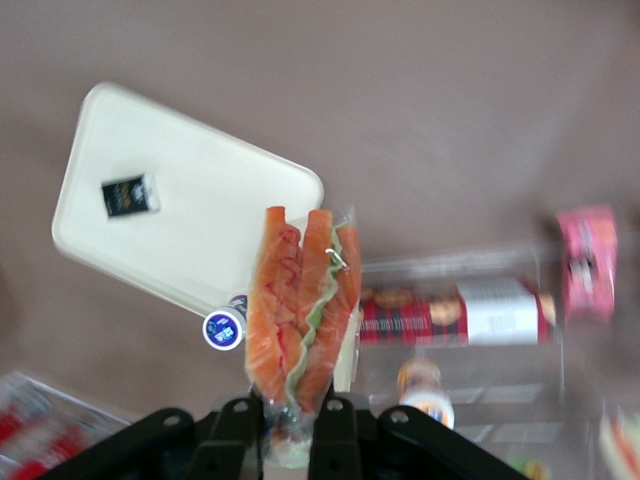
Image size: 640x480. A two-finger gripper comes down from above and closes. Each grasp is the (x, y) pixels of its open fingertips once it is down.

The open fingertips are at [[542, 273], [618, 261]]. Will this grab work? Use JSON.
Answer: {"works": true}

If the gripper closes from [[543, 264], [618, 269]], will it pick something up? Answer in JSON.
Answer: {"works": true}

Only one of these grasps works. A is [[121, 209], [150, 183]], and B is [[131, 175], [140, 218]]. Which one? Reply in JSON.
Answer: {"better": "B", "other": "too_narrow"}

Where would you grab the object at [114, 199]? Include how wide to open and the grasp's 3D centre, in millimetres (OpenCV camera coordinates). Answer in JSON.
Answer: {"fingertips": [[129, 172], [140, 220]], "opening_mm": 74, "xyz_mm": [-284, -66, 576]}

